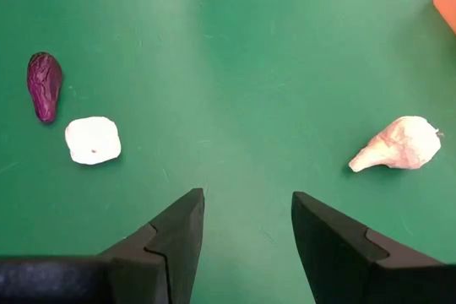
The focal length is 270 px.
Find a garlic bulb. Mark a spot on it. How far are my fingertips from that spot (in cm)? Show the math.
Where the fingertips would meet: at (250, 199), depth ≈ 10.9 cm
Garlic bulb: at (397, 144), depth ≈ 20.1 cm
Ahead = object depth − fingertip depth = 20.1 − 10.9 = 9.2 cm
Right of the fingertips ≈ 11.8 cm
Down from the fingertips ≈ -2.4 cm
Total distance = √(ahead² + right² + down²) = √(9.2² + 11.8² + (-2.4)²) = 15.2 cm
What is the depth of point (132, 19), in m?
0.268
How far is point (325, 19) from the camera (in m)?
0.299
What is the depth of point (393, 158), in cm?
20.6
